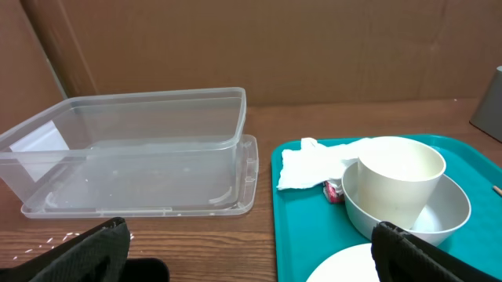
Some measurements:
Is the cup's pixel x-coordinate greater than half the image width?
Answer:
Yes.
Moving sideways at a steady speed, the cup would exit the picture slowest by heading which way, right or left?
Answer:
Left.
